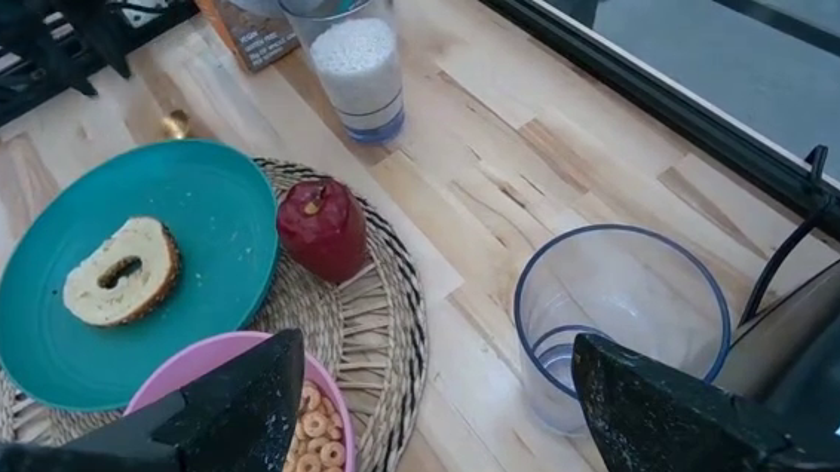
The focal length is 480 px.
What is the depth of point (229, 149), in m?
0.435
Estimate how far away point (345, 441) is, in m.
0.309
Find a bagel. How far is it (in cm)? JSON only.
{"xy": [120, 281], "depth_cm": 39.7}
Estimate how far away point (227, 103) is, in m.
0.534
